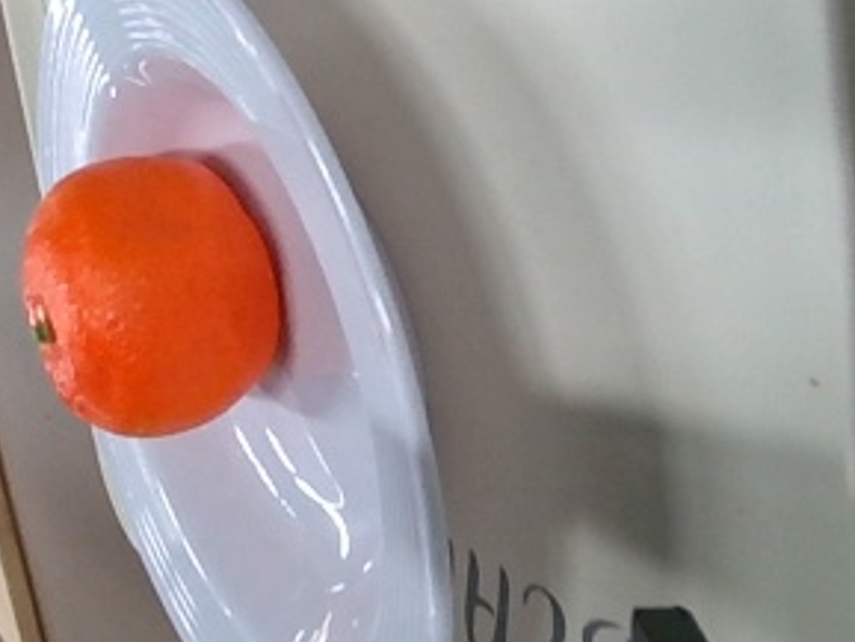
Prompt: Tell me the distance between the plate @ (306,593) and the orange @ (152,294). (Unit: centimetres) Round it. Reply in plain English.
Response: The distance from the plate @ (306,593) to the orange @ (152,294) is 10 centimetres.

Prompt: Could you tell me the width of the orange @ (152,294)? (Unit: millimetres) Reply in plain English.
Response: The orange @ (152,294) is roughly 65 millimetres across.

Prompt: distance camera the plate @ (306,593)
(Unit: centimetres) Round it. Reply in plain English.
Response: Measured from the camera, the plate @ (306,593) is 32 centimetres away.

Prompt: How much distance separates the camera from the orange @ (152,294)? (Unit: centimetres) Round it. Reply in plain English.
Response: The camera sees the orange @ (152,294) at a depth of 28 centimetres.

